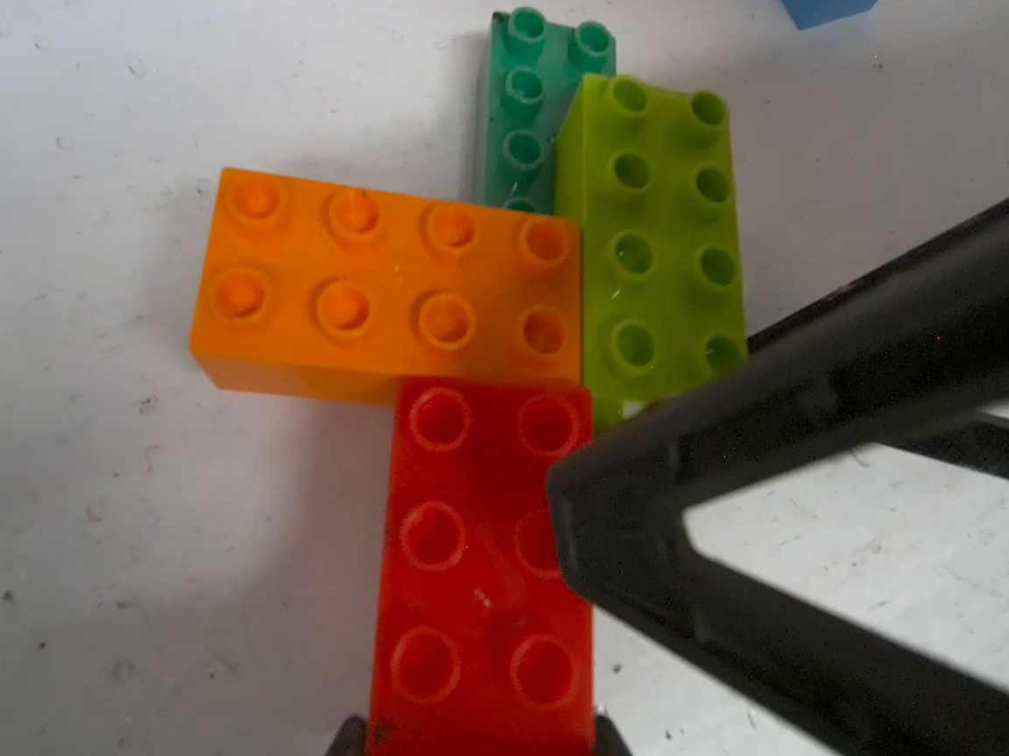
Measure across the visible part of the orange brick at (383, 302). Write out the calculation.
Physical span: about 6.3 cm
Edges: (202, 274), (582, 333)
Apparent span = sqrt((582 - 202)^2 + (333 - 274)^2) = 385 px
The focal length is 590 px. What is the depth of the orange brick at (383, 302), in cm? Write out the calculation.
Distance from the camera = focal length * physical span / apparent span = 590 * 6.3 / 385 = 9.7 cm
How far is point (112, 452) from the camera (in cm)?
12.1
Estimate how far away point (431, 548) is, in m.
0.087
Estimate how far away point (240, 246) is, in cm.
9.6
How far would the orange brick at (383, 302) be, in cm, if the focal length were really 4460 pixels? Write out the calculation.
Distance from the camera = focal length * physical span / apparent span = 4460 * 6.3 / 385 = 73.0 cm
